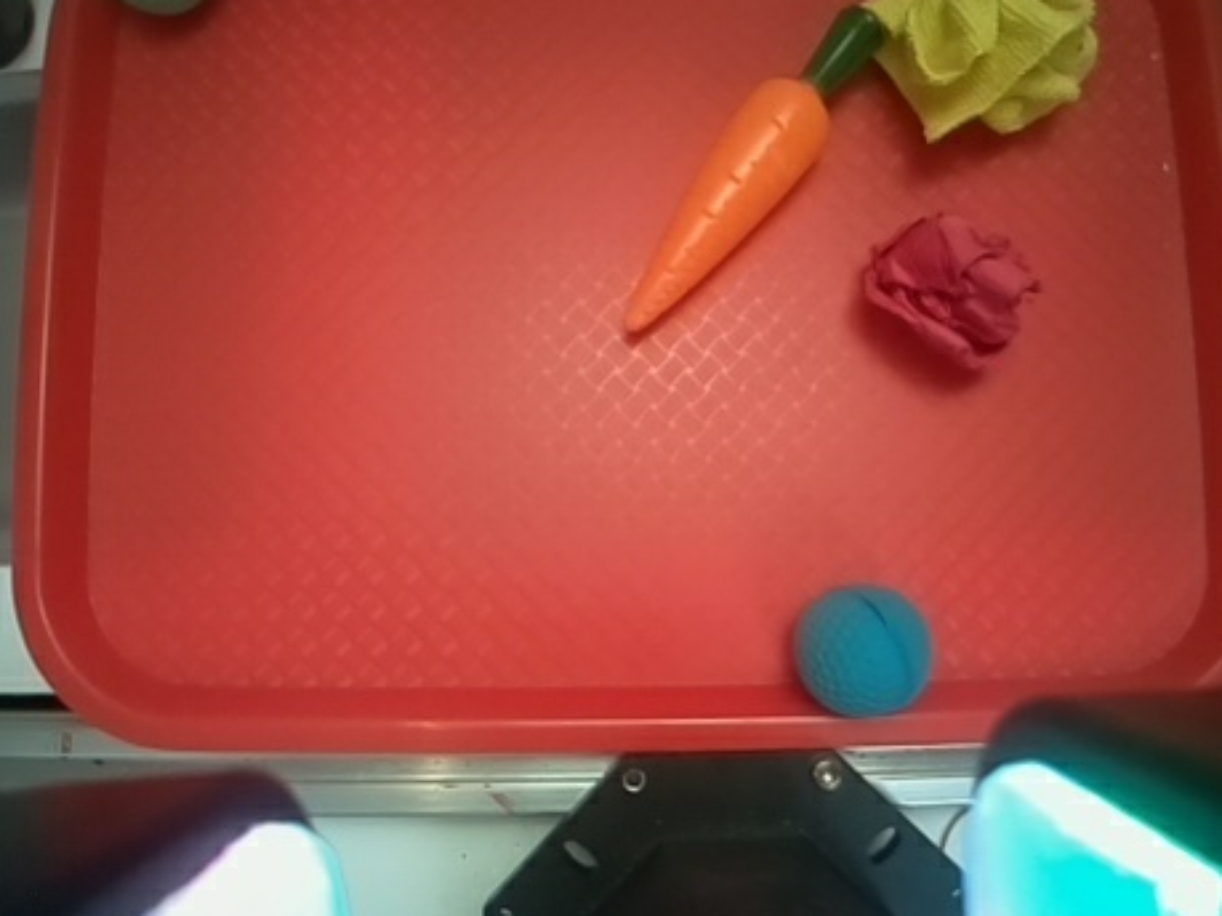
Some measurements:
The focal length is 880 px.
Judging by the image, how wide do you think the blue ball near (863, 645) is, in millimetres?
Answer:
40mm
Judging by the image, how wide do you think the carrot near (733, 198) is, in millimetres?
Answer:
27mm
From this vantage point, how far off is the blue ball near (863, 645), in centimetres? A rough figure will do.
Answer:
26cm
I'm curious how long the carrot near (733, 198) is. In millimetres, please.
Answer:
129mm
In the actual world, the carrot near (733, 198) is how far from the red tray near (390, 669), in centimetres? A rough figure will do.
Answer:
19cm
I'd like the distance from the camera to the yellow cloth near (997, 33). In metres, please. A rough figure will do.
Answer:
0.26m
